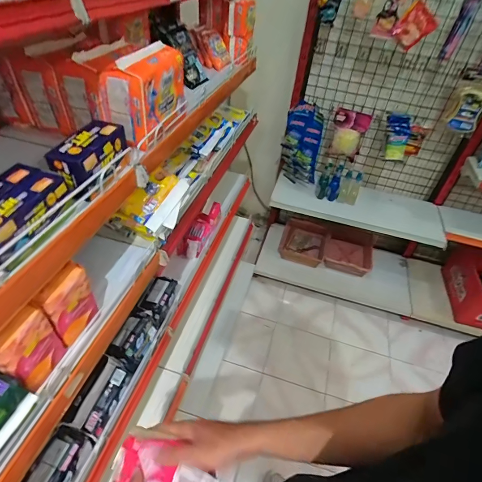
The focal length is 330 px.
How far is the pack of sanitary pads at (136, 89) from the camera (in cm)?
63.1
